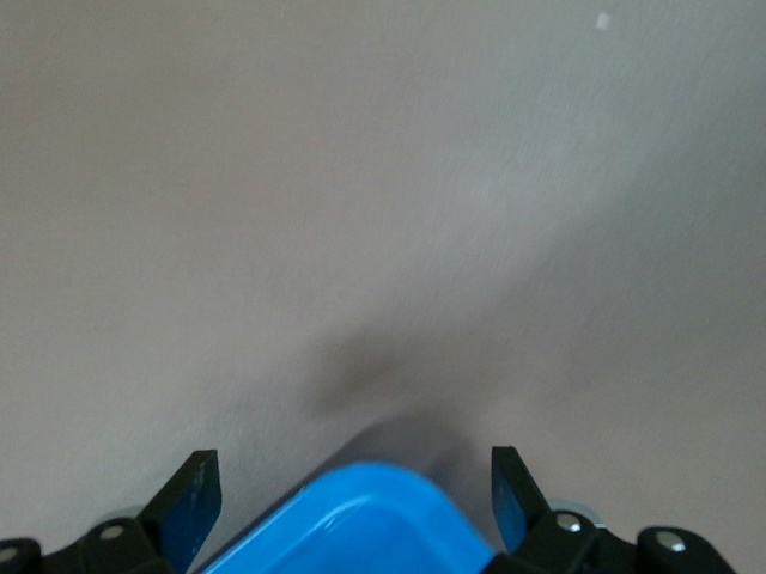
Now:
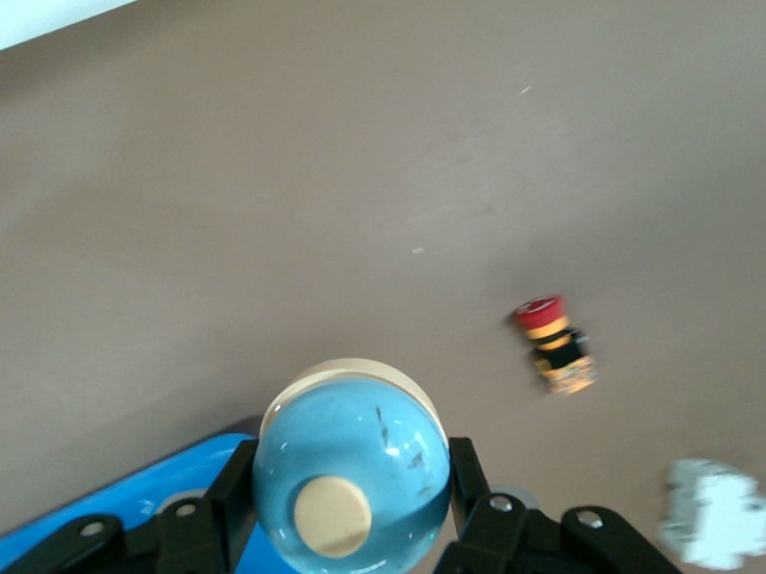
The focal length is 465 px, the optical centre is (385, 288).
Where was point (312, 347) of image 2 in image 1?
[453, 264]
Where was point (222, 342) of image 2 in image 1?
[284, 300]
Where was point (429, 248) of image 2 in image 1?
[621, 17]
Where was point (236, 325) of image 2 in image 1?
[301, 263]
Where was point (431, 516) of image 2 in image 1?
moved
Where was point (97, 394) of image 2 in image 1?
[92, 450]
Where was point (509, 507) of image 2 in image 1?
on the gripper
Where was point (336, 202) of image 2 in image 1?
out of view
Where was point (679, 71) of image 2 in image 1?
out of view
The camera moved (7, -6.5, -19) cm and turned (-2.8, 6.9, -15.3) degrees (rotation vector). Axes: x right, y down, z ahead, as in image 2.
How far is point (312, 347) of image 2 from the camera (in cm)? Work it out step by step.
Same point in image 1: (453, 264)
Lens distortion: small
With the camera's turn undone = (453, 264) rotated by (2.8, -6.9, 15.3) degrees = (404, 253)
Disparity in y = 253 - 347 = -94 px
Pixels from centre = 253 - 288 = -35 px
Depth = (focal length × move down - pixels from centre × move ahead) / disparity = (465 × (-6.5) - (-35) × (-19)) / (-94) = (-3022.5 - 665) / (-94) = -3687.5 / (-94) = 39.2 cm
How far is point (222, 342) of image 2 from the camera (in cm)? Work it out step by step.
Same point in image 1: (284, 300)
Lens distortion: small
With the camera's turn undone = (284, 300) rotated by (2.8, -6.9, 15.3) degrees = (227, 242)
Disparity in y = 242 - 342 = -100 px
Pixels from centre = 242 - 288 = -46 px
Depth = (focal length × move down - pixels from centre × move ahead) / disparity = (465 × (-6.5) - (-46) × (-19)) / (-100) = (-3022.5 - 874) / (-100) = -3896.5 / (-100) = 39.0 cm
